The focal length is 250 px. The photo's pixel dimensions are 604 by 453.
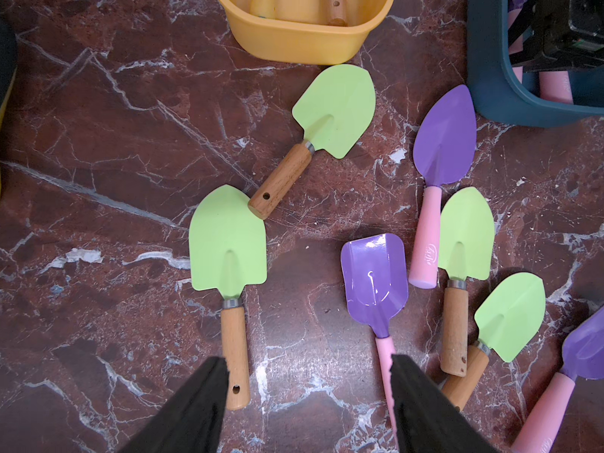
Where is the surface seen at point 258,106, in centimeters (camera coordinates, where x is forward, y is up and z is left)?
(27.2, 12.0, 4.7)

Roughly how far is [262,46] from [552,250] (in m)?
0.399

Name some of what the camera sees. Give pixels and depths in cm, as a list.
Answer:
- square purple shovel [373, 270]: 26.1 cm
- green shovel [227, 239]: 25.9 cm

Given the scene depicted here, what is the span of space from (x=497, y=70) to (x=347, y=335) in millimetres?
294

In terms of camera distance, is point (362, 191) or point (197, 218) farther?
point (362, 191)

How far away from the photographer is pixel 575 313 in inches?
12.01

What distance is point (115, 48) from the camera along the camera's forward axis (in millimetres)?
258

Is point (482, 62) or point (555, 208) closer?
point (482, 62)

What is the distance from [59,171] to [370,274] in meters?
0.319

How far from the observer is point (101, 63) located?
0.256 m

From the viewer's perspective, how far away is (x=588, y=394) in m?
0.303

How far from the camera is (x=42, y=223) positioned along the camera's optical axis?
0.245 metres

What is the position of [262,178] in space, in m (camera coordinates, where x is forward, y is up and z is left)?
(0.269, 0.047, 0.042)

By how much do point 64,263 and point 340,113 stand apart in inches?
12.17

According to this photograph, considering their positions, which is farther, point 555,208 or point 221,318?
point 555,208

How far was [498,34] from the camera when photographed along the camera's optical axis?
9.58 inches

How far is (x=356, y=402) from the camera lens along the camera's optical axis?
0.271 metres

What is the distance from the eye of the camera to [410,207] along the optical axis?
28.6 cm
